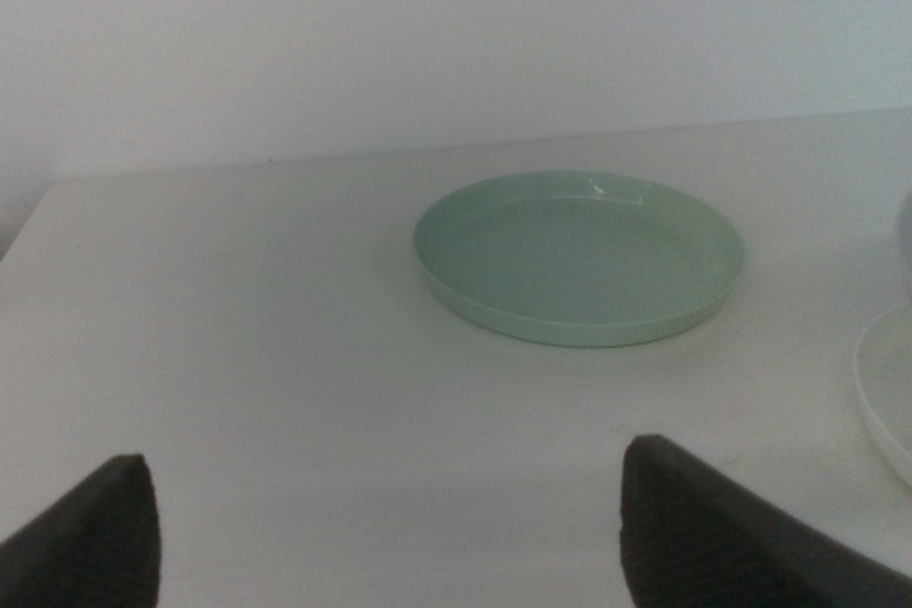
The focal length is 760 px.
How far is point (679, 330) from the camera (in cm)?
39.3
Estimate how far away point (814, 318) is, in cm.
40.1
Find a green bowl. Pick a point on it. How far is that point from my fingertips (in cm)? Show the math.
Where the fingertips would meet: pixel (403, 491), depth ≈ 11.9 cm
Green bowl: pixel (576, 259), depth ≈ 46.5 cm
Ahead = object depth - fingertip depth = 46.5 - 11.9 = 34.6 cm
Right of the fingertips ≈ 11.6 cm
Down from the fingertips ≈ -5.8 cm
Distance = √(ahead² + right² + down²) = √(34.6² + 11.6² + (-5.8)²) = 37.0 cm
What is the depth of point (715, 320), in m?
0.406
